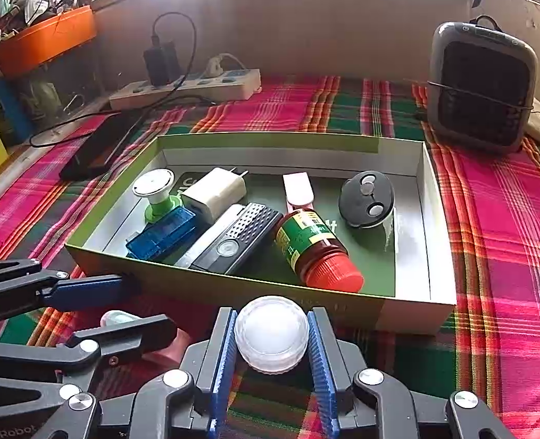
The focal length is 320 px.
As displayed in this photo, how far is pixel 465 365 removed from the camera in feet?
0.442

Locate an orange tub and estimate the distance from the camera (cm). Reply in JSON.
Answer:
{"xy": [43, 38], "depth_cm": 38.5}

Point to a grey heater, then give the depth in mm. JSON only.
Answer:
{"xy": [482, 87], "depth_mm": 245}

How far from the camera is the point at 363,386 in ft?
0.236

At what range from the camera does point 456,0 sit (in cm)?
32.4

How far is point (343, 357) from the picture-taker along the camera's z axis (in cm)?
8.6

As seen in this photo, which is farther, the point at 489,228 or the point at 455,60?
the point at 455,60

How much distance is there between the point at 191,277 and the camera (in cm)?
16.4

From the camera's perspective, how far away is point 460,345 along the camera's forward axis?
5.69 inches

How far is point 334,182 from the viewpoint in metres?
0.256

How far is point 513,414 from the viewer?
10.6 cm

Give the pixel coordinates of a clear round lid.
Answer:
(271, 332)

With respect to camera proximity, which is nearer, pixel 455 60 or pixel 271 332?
pixel 271 332

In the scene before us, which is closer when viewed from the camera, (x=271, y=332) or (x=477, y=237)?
(x=271, y=332)

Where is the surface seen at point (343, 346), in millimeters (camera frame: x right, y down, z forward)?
(23, 39, 92)

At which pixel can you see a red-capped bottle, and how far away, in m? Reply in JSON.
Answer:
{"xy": [318, 246], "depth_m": 0.168}

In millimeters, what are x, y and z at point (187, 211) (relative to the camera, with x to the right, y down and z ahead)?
(-60, -6, 226)

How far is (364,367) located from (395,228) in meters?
0.149

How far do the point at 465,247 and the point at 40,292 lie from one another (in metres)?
0.271

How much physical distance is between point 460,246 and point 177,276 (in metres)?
0.188

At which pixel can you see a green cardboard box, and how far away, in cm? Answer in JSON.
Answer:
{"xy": [261, 288], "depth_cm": 15.4}

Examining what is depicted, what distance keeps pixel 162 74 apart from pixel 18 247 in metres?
0.338
